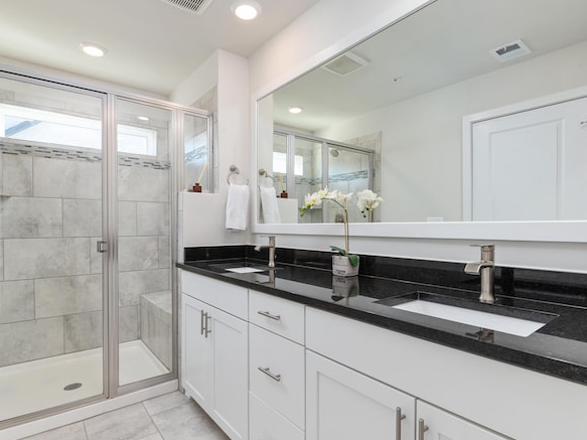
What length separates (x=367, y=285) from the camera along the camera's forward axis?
139cm

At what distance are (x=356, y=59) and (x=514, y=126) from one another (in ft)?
2.80

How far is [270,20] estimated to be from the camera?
2.09 metres

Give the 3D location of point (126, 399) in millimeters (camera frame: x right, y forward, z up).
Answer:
(-1071, 2053, -1148)

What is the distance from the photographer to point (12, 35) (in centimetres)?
219

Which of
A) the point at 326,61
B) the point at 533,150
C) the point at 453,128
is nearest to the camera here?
the point at 533,150

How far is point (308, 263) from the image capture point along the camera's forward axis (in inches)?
77.4

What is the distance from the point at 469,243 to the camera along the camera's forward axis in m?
1.29

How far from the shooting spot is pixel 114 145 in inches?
83.3

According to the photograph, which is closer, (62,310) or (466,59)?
(466,59)

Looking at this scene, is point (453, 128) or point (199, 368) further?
point (199, 368)

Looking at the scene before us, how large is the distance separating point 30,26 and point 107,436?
255 cm

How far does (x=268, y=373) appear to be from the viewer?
4.30ft

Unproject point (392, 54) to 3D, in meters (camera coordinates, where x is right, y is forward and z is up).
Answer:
(0.46, 1.57, 0.77)

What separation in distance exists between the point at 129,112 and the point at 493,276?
89.0 inches

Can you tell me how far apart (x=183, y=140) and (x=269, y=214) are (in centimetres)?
83

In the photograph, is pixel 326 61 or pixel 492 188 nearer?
pixel 492 188

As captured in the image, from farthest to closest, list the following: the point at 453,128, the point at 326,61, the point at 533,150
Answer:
the point at 326,61, the point at 453,128, the point at 533,150

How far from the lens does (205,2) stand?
1902mm

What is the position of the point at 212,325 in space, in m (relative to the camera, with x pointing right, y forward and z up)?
(-0.43, 1.75, -0.57)

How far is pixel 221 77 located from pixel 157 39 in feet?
1.56

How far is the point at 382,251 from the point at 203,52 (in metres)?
1.96

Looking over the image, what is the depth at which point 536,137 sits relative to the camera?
1.15 meters
